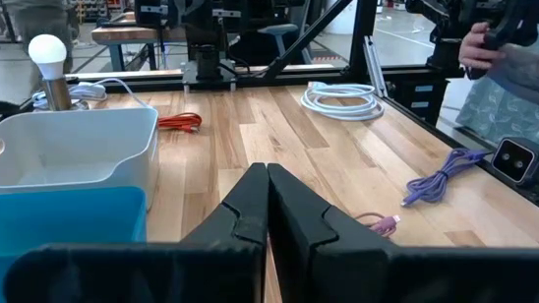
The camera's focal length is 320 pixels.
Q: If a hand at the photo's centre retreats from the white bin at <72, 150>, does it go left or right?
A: right
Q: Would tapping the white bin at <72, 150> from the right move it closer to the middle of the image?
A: no
